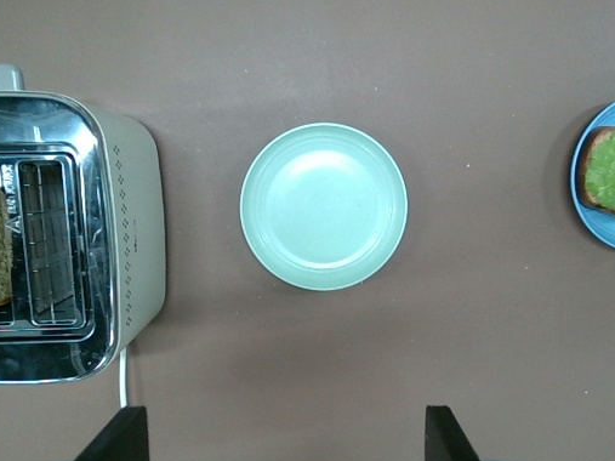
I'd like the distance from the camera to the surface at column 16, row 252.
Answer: roughly 0.398 m
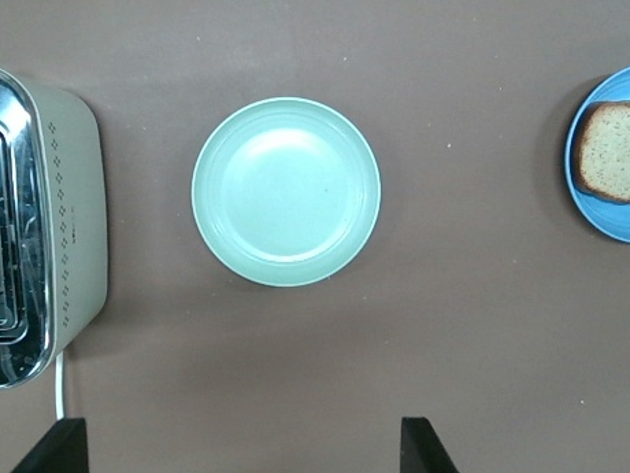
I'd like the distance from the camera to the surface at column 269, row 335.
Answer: roughly 0.604 m
